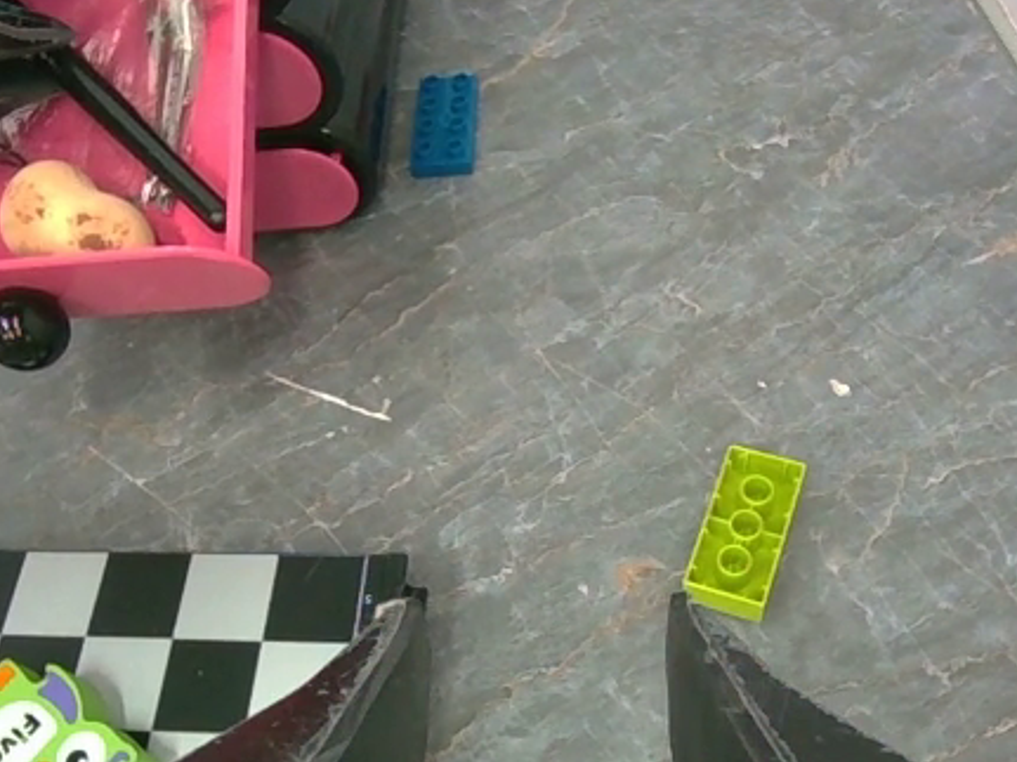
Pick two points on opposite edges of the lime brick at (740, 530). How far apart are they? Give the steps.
Real span: about 3.3 cm
Endpoints: (704, 519), (785, 545)
Apparent span = sqrt((785 - 704)^2 + (545 - 519)^2) = 85 px
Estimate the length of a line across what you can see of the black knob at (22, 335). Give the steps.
Real span: about 2.8 cm
Endpoints: (22, 291), (22, 371)
Apparent span = 371 - 291 = 80 px
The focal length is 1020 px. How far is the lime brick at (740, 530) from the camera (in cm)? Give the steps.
Depth = focal length * real span / apparent span = 1020 * 3.3 / 85 = 39.6 cm
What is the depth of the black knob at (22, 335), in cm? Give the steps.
Depth = focal length * real span / apparent span = 1020 * 2.8 / 80 = 35.7 cm
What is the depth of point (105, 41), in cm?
40.1
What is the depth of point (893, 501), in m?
0.419
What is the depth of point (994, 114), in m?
0.507
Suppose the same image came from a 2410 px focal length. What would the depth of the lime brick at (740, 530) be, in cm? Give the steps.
Depth = focal length * real span / apparent span = 2410 * 3.3 / 85 = 93.6 cm
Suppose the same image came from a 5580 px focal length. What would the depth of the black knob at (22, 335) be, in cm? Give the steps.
Depth = focal length * real span / apparent span = 5580 * 2.8 / 80 = 195.3 cm
